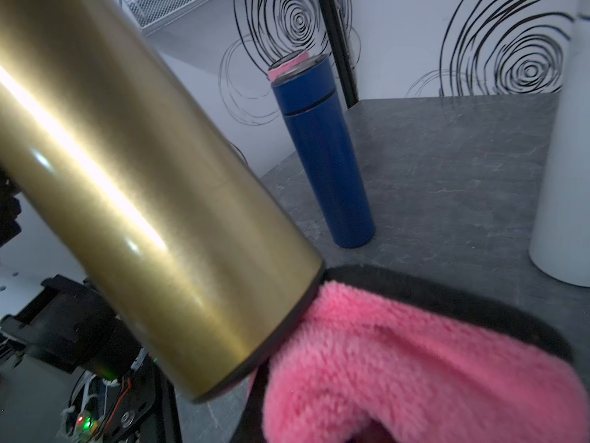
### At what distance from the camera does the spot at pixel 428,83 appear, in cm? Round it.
~61 cm.

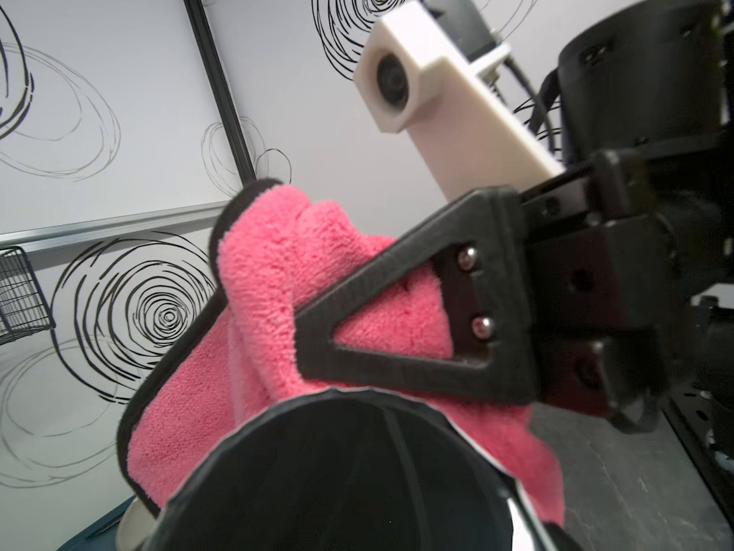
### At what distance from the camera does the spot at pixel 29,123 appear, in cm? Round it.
~45 cm.

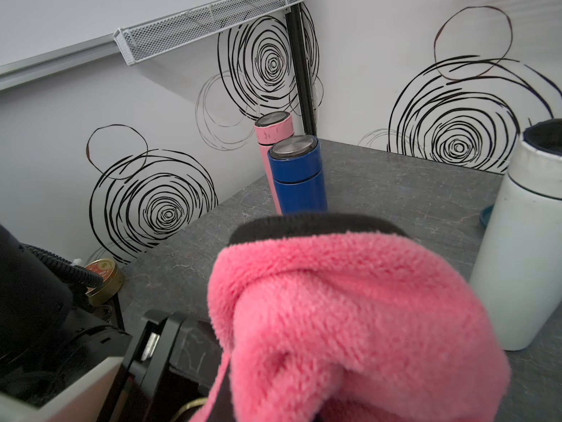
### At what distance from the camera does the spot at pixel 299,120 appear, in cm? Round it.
~84 cm.

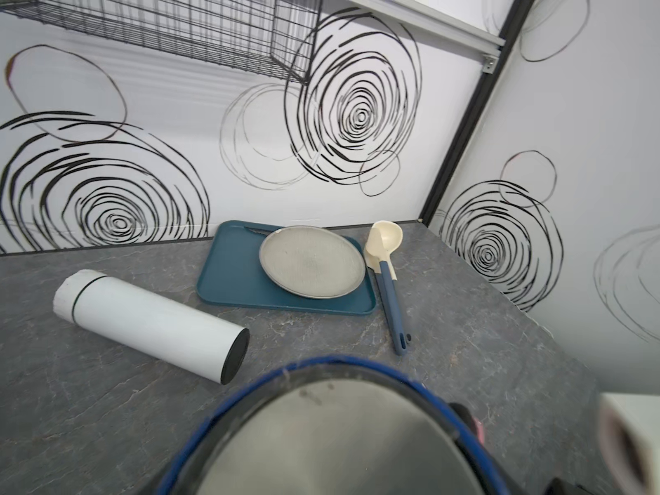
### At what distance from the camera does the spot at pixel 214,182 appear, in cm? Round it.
~54 cm.

